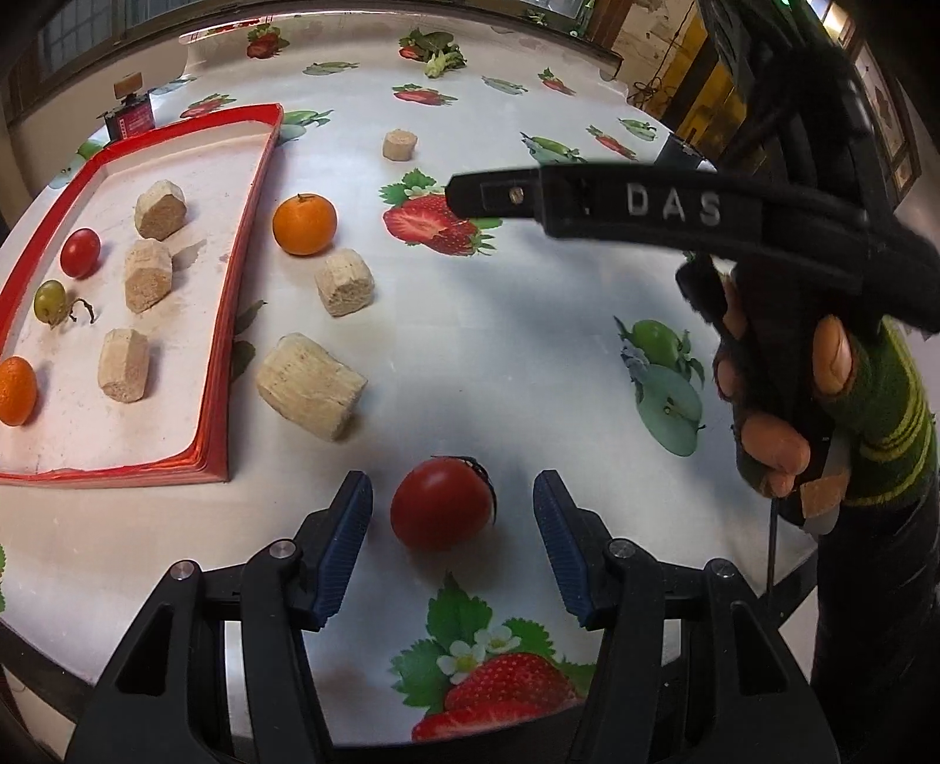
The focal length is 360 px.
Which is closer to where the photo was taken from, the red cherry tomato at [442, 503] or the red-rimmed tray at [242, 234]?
The red cherry tomato.
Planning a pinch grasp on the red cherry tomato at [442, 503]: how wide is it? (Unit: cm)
3.6 centimeters.
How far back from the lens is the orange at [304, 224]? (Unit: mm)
156 millimeters.
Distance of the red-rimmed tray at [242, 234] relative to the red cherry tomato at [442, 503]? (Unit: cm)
14.8 centimeters.
